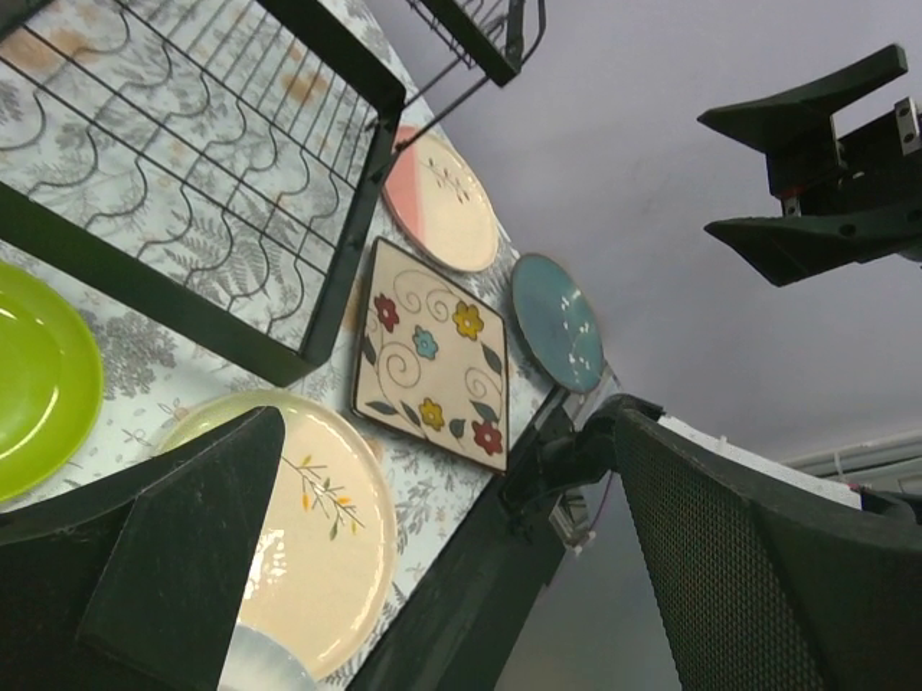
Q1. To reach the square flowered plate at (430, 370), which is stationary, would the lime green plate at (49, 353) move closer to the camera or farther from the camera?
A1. farther

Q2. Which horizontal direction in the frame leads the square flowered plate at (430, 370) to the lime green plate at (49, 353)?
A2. left

